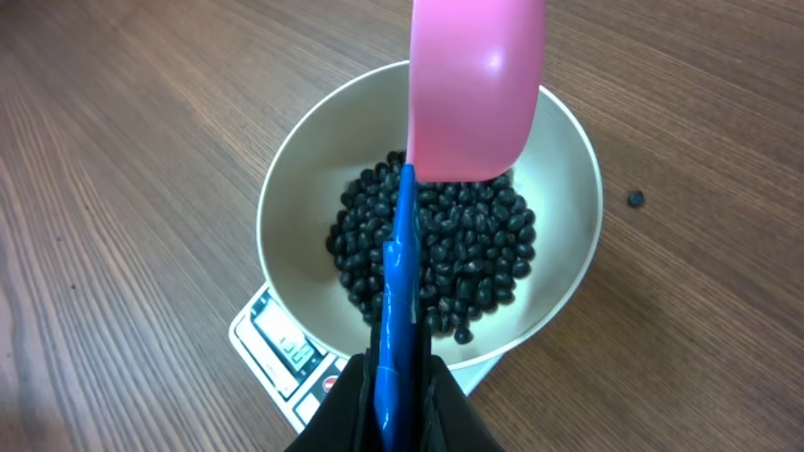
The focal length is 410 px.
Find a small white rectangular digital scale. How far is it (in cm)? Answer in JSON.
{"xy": [297, 369], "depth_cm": 26.6}
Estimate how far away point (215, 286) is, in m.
0.33
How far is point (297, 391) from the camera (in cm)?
26.1
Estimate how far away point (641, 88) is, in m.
0.30
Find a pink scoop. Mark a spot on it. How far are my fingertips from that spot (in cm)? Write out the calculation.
Where the fingertips would meet: at (396, 374), depth ~ 9.5 cm
Pink scoop: at (475, 37), depth ~ 11.0 cm
Forward = object depth - fingertip depth = 11.0 - 9.5 = 1.5 cm
Right of the fingertips ~ 2.1 cm
Down from the fingertips ~ -8.6 cm
Straight-line distance = sqrt(forward**2 + right**2 + down**2) = sqrt(1.5**2 + 2.1**2 + (-8.6)**2) = 9.0 cm
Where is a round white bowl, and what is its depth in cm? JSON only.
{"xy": [344, 136], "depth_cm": 25.3}
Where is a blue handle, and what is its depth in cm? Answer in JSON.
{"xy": [400, 250], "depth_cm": 9.4}
